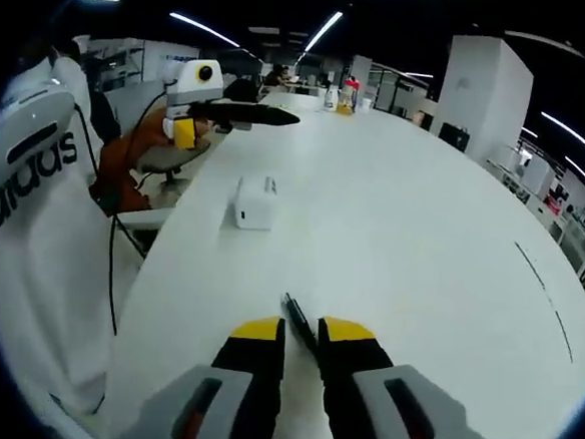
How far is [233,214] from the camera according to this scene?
0.20 metres

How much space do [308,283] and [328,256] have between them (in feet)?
0.11

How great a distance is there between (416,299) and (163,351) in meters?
0.19

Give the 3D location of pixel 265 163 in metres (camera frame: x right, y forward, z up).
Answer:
(-0.040, 0.311, 0.084)

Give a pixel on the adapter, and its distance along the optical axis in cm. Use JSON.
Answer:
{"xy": [254, 202], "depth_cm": 17.4}

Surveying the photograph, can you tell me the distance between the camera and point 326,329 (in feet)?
0.31

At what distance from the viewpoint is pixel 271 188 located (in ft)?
0.61

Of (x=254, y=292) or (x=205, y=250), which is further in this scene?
(x=205, y=250)

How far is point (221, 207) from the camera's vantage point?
0.697 feet

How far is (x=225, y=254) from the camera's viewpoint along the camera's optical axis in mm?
165

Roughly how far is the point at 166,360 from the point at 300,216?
0.576ft

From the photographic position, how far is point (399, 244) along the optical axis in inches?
7.91

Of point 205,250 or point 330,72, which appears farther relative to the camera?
point 330,72

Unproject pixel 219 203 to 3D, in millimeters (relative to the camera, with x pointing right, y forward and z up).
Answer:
(-78, 218, 17)

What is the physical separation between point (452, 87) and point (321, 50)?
4879 mm

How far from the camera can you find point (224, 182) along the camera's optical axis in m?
0.25

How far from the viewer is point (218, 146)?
353mm

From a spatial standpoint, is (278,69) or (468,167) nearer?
(468,167)
